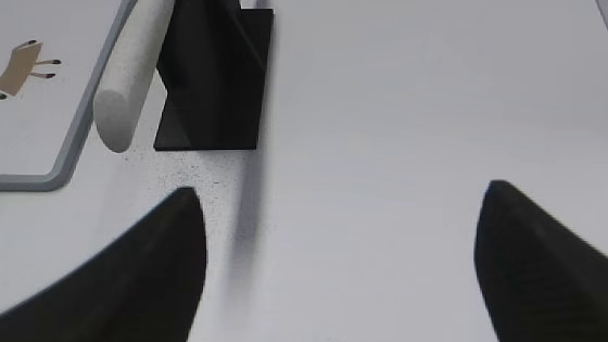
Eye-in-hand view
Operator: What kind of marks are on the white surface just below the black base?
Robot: Small dark specks
Operator: need to line the fingers up with the point seen at (136, 62), which way, left or right?
Robot: left
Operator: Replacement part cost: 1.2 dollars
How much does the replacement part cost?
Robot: 1.2 dollars
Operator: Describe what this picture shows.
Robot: A white surface holds a black stand with a pale rounded bar beside it and part of a grey-rimmed tray or board at the left, with two dark gripper fingers at the bottom.
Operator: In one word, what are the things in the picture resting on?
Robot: Table
Operator: Along the approach direction, how far is the point seen at (136, 62) past the fingertips in millimeters?
Robot: 158 mm
Operator: Determine the axial distance between the fingertips and the stand seen at (217, 51). Use millimeters.
Robot: 284 mm
